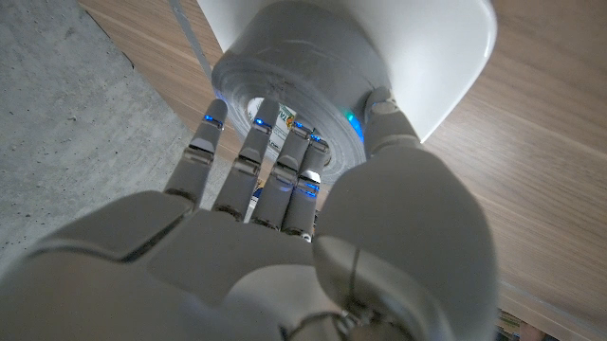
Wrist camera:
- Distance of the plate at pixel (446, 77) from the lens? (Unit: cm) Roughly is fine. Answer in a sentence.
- Relative to the camera, the plate at pixel (446, 77) sits at a depth of 13 cm.
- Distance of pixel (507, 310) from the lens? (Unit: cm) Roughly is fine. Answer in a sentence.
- Relative to the camera, pixel (507, 310) sits at a depth of 62 cm.
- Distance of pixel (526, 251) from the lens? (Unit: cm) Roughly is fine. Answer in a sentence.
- Relative to the camera, pixel (526, 251) sits at a depth of 29 cm.
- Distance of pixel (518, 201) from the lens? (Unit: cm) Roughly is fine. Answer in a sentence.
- Relative to the camera, pixel (518, 201) sits at a depth of 22 cm.
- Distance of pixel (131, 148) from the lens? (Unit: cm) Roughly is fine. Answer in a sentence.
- Relative to the camera, pixel (131, 148) sits at a depth of 49 cm.
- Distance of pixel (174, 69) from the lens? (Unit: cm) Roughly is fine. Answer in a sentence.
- Relative to the camera, pixel (174, 69) sits at a depth of 35 cm.
